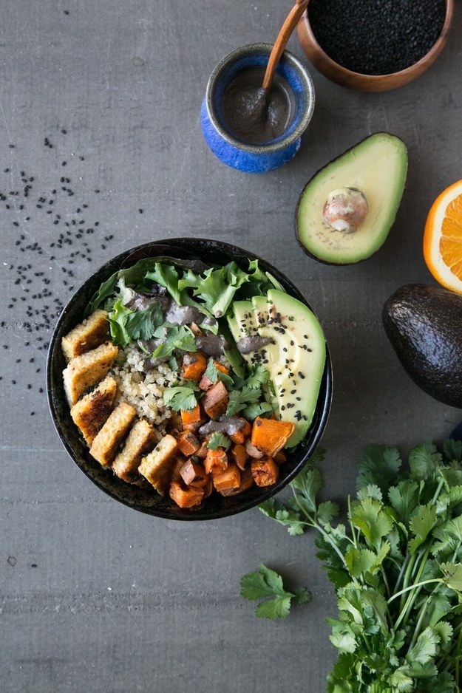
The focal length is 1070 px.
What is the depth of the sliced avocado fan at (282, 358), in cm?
71.2
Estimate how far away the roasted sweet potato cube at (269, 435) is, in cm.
70.4
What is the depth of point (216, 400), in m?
0.71
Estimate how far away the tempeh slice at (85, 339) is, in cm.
72.7
